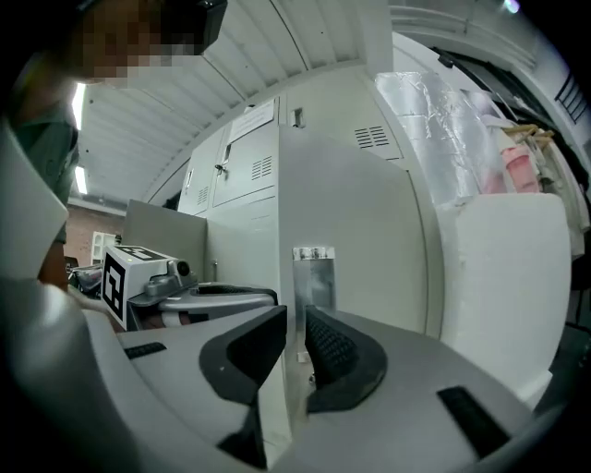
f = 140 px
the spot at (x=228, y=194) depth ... 0.392 m
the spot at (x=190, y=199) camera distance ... 0.505 m
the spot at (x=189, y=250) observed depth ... 0.366 m
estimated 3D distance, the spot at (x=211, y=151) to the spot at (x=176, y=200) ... 2.869 m
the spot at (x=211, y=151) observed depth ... 0.502 m
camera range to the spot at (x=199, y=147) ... 0.571 m
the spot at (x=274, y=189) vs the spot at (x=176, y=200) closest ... the spot at (x=274, y=189)
